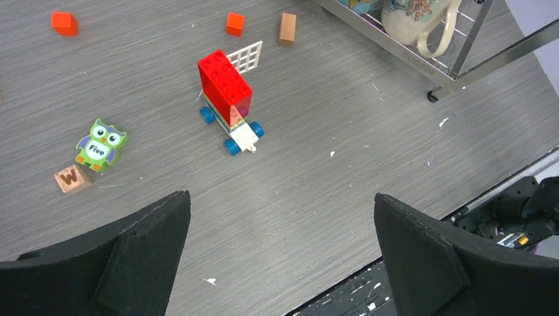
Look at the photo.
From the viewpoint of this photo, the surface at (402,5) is 48.3 cm away.
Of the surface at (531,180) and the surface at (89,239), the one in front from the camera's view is the surface at (89,239).
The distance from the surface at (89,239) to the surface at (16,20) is 58.1 cm.
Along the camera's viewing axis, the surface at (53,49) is 48.8 cm out.
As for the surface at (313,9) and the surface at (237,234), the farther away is the surface at (313,9).
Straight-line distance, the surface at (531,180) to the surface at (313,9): 53.0 cm.
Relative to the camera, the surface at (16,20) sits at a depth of 48.6 cm.
